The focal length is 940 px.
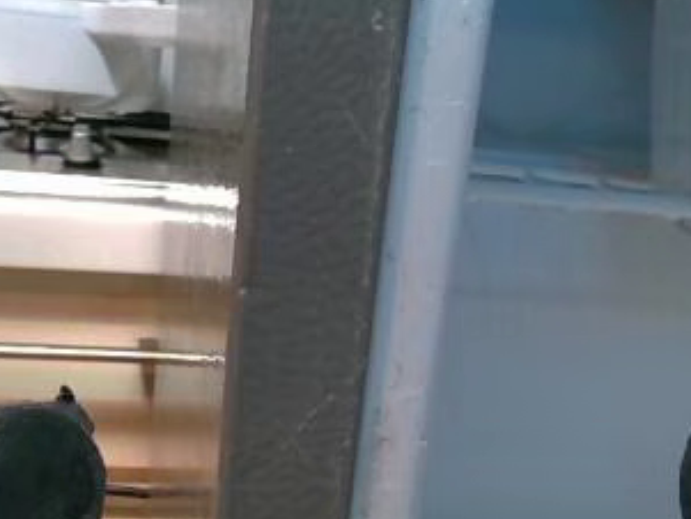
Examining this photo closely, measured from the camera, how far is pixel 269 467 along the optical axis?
0.506ft

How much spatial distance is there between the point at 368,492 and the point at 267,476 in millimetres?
18

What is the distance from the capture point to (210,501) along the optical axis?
0.529ft

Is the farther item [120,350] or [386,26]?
[120,350]

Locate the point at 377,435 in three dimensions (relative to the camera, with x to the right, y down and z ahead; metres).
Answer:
(0.005, 0.030, 0.157)

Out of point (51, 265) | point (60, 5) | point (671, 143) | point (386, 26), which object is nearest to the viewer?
point (386, 26)

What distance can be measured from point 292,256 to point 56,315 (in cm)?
46.5

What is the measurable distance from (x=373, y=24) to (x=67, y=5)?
28.91 inches

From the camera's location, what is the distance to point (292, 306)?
0.149m

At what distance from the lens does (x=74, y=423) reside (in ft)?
0.299

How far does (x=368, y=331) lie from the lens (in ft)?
0.503

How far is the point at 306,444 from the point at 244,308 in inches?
1.03

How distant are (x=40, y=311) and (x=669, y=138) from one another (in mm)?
410

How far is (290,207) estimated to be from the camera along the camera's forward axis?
0.146 m

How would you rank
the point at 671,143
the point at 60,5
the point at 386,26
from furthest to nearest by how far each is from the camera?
the point at 60,5 > the point at 671,143 > the point at 386,26

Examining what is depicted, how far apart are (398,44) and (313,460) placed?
0.069 m

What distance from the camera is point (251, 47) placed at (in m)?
0.139

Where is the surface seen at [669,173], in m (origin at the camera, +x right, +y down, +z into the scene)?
(0.101, -0.026, 0.295)

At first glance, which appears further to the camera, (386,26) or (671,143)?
(671,143)

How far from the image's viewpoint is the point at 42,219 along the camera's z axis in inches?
21.95

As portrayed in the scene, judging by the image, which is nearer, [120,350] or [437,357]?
[437,357]

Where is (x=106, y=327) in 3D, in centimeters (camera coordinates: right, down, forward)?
(-15.2, 4.4, 58.8)

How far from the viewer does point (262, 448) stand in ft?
0.503
